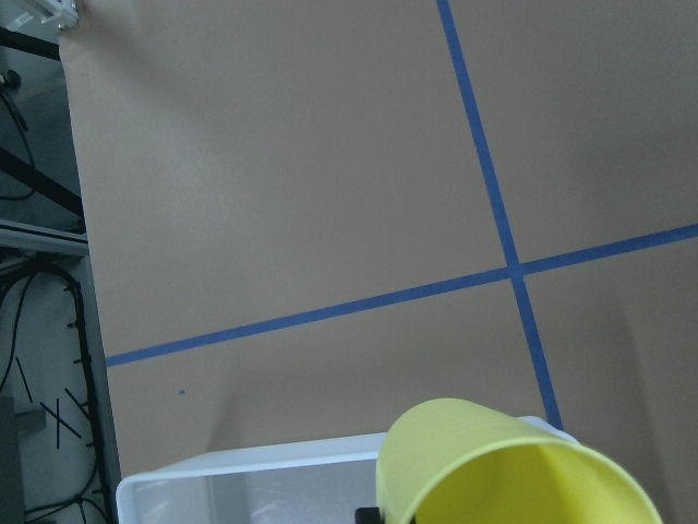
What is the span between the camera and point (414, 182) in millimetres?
442

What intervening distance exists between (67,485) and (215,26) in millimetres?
1320

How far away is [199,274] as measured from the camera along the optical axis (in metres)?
0.49

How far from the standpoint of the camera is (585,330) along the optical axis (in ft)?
1.30

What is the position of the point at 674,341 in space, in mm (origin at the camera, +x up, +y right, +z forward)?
(-57, 244, 380)

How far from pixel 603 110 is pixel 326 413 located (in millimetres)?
341

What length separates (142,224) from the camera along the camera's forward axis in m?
0.51

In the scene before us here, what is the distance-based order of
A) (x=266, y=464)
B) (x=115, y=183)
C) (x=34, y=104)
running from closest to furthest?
1. (x=266, y=464)
2. (x=115, y=183)
3. (x=34, y=104)

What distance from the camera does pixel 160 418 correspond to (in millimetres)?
482

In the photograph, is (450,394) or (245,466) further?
(450,394)

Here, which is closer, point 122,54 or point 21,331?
point 122,54

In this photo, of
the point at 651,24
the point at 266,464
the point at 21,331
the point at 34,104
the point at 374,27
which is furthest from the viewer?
the point at 34,104

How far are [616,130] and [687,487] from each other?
0.901 ft

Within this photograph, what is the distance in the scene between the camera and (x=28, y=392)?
1396 millimetres

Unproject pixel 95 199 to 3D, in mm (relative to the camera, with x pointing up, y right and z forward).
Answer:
(68, -263, 525)

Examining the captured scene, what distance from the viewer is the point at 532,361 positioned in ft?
1.33

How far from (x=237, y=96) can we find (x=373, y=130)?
14.3 cm

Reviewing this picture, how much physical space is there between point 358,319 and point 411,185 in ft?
0.41

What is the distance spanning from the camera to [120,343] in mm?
501

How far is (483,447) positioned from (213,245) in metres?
0.37

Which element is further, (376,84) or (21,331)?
(21,331)

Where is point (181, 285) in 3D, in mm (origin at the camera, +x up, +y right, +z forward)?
(-20, -162, 490)

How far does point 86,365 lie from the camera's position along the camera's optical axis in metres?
1.35
